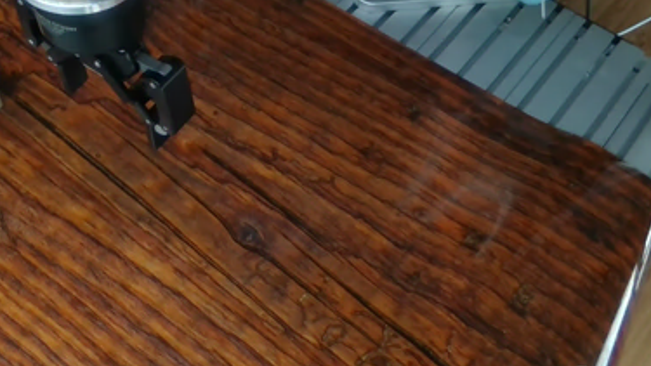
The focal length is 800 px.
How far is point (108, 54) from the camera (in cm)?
55.4
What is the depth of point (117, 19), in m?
0.514
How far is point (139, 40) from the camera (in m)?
0.546
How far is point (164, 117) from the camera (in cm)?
56.6
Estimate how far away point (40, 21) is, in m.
0.522
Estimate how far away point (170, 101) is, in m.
0.557
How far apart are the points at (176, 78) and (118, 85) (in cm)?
4.5
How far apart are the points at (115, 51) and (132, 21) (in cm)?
2.7
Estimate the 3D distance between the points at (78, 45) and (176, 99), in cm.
7.7
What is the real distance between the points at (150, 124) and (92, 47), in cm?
8.5
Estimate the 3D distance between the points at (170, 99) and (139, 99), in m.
0.033
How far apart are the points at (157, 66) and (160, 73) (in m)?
0.008
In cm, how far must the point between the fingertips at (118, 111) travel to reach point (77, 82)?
4.4
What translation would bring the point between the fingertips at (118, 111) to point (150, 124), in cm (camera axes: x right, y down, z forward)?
3.3, 1.4, -5.6
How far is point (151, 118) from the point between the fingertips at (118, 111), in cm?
7.3
